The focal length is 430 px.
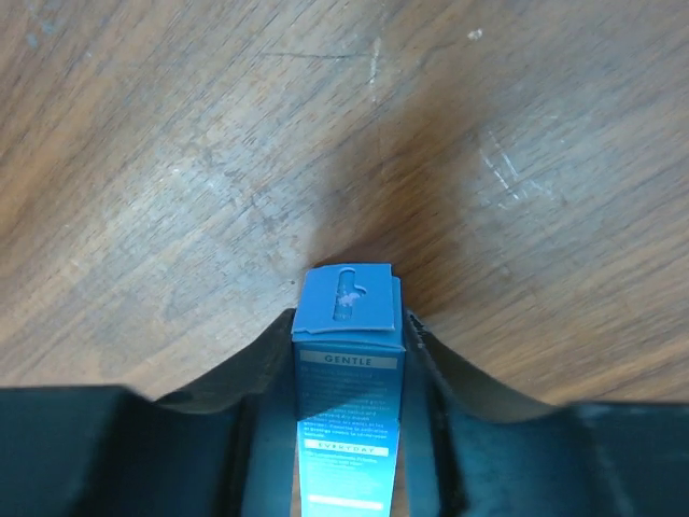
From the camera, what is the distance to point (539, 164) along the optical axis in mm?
122

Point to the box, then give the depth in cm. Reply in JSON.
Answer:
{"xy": [347, 408], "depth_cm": 12.5}

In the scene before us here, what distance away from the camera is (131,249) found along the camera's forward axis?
0.513 feet

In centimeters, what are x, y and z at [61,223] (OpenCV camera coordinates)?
(-10.8, -1.5, 15.5)

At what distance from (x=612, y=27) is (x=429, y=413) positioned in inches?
4.07

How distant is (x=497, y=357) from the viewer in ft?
0.52

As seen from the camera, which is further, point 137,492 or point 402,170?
point 402,170

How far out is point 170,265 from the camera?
0.517ft

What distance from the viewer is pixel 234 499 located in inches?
2.67

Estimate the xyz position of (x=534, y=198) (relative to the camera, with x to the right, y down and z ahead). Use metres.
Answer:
(0.055, -0.020, 0.127)

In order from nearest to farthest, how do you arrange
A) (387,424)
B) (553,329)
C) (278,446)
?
(278,446) < (387,424) < (553,329)

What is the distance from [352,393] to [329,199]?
60 millimetres

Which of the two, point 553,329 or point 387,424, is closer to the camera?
point 387,424

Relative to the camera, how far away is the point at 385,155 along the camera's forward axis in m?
0.13

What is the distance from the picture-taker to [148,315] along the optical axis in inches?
6.73

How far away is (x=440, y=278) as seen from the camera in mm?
144

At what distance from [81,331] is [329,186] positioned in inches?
5.16

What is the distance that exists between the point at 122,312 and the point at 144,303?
13 millimetres
